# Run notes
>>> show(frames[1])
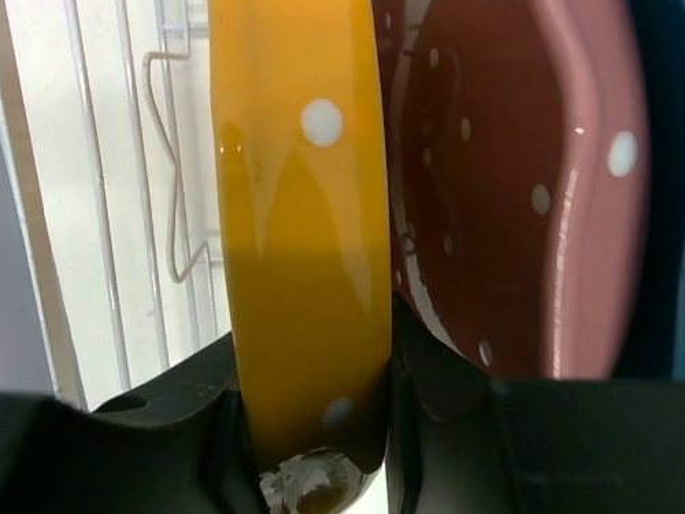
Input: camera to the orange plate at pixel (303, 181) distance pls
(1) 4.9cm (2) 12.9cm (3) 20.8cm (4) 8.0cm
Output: (4)
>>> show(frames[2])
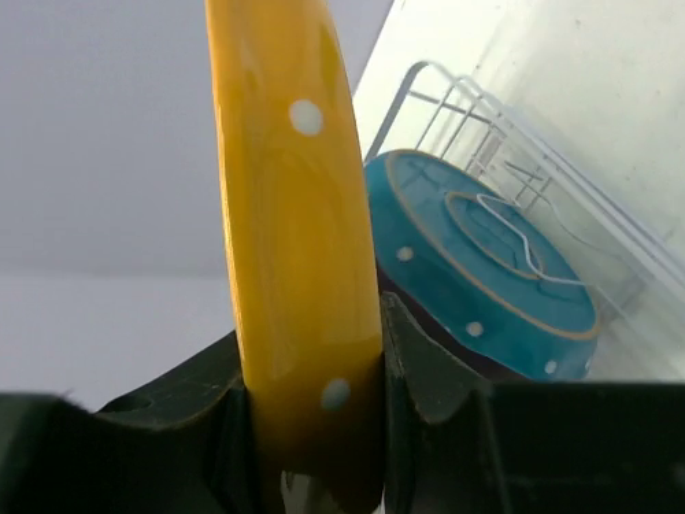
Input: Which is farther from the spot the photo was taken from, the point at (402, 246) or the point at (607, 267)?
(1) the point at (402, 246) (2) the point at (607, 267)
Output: (2)
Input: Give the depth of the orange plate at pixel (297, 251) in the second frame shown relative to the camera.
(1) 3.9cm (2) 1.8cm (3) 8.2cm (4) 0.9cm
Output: (3)
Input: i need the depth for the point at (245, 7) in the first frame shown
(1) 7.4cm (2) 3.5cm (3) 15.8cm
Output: (1)
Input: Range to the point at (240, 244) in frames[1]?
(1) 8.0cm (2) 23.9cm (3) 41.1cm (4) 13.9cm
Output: (1)
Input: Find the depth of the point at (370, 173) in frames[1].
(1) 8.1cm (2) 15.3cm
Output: (1)
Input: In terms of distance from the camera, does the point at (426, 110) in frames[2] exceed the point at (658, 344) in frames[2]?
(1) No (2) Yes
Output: (2)
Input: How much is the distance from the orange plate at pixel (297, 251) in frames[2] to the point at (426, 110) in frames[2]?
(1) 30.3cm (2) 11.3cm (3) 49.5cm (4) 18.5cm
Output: (3)
